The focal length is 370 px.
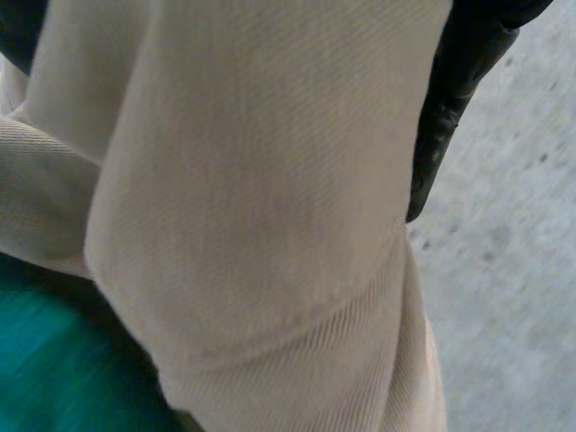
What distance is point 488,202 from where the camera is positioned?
0.461m

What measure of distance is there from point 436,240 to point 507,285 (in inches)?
3.88

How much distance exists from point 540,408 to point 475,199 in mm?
257

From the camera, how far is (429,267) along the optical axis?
0.469 meters

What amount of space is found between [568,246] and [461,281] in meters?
0.130

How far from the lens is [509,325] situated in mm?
444

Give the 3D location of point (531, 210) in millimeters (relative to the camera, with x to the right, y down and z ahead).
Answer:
(301, -6, 450)

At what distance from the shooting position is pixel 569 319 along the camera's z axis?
0.431 m

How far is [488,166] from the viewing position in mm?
465

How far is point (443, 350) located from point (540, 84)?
35.9 cm

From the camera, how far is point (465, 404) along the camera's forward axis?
445mm

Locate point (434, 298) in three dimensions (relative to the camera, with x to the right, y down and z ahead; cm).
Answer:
(18.6, 10.5, 46.4)

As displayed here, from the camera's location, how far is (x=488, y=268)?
0.454 meters

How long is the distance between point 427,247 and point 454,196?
0.076 meters

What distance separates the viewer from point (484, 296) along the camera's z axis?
1.485 feet

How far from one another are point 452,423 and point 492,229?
244mm

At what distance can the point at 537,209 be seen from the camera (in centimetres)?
44.9

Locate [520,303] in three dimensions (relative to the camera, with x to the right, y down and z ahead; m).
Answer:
(0.283, 0.107, 0.443)
